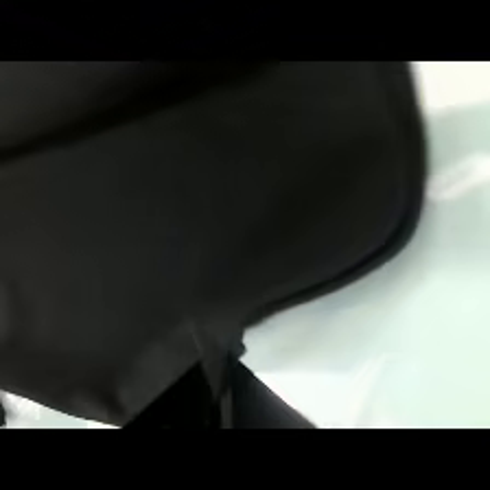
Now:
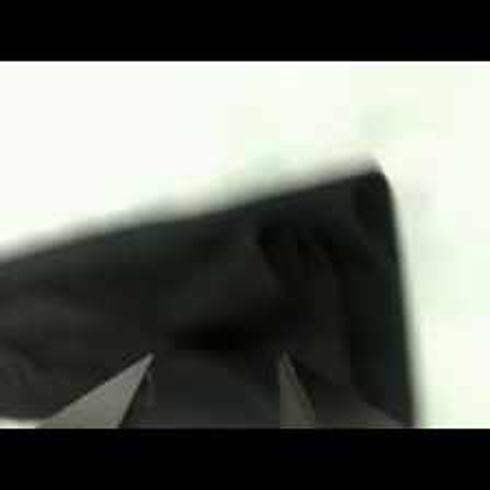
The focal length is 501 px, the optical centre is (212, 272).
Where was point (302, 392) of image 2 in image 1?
on the gripper
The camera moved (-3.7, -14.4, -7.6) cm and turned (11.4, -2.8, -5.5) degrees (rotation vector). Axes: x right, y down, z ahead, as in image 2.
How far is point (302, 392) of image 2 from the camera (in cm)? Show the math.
Same point in image 1: it moves with the camera, so can't triangulate
Estimated depth ≈ 16.2 cm
